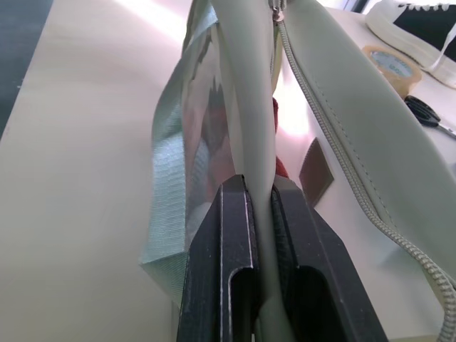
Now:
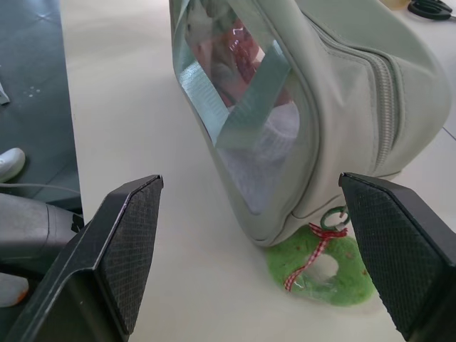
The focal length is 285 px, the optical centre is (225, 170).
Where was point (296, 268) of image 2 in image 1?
out of view
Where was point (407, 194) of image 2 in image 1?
on the gripper
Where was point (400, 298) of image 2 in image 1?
on the gripper
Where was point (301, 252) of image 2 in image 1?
out of view
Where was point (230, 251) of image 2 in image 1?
out of view
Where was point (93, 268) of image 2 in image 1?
on the gripper
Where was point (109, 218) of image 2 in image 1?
on the gripper
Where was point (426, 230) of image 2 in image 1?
on the gripper
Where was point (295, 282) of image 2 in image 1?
out of view
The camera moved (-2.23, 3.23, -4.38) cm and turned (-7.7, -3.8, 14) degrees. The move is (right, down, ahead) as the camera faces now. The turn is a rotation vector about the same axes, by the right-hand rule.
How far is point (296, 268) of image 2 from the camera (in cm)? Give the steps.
In image 1: out of view, so can't triangulate
Depth by eye ≈ 20.5 cm
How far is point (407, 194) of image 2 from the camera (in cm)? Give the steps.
In image 1: it moves with the camera, so can't triangulate
Depth by eye ≈ 7.5 cm
